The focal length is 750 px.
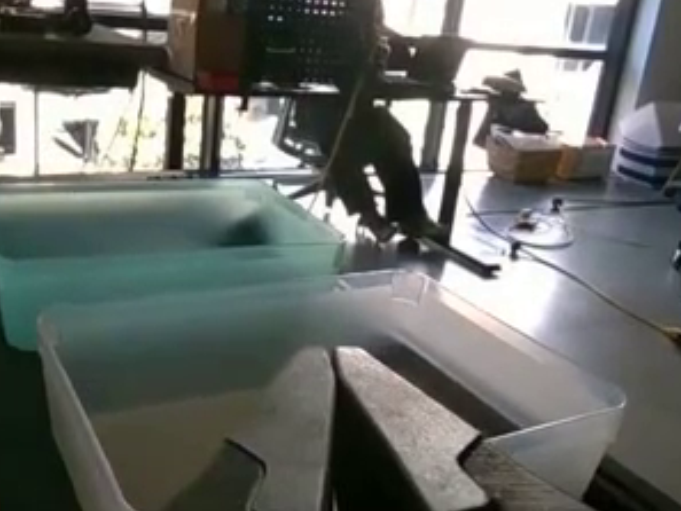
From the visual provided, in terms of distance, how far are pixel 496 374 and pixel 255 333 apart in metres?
0.146

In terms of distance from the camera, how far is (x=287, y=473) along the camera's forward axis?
0.220 feet

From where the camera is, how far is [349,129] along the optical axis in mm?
3086

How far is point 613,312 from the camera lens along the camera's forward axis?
3.153m

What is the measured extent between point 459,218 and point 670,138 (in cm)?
200.2

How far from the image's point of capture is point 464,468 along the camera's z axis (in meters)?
0.070

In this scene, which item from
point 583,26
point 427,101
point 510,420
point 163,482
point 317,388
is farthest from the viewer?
point 583,26

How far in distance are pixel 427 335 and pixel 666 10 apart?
528.2 centimetres

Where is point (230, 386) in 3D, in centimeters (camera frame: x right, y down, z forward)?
(-6.8, 8.1, 45.6)

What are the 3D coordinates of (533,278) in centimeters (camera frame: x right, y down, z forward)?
(86.3, 10.4, 346.5)

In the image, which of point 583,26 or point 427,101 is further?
point 583,26

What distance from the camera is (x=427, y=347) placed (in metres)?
0.503

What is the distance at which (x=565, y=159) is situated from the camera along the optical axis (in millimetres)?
5269

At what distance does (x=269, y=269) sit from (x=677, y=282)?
3.496 meters

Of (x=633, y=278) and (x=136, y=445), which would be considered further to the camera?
(x=633, y=278)

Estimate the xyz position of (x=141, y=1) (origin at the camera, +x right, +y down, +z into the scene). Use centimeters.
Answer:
(-93.6, -119.3, 340.5)

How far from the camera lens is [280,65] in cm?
262.7

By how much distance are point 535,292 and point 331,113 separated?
3.846 ft

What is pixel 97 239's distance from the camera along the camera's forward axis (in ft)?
2.005

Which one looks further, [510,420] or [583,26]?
[583,26]

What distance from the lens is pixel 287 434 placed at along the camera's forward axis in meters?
0.075

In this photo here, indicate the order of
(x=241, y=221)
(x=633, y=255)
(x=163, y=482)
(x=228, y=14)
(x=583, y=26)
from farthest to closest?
(x=583, y=26), (x=633, y=255), (x=228, y=14), (x=241, y=221), (x=163, y=482)

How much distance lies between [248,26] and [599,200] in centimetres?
320.4
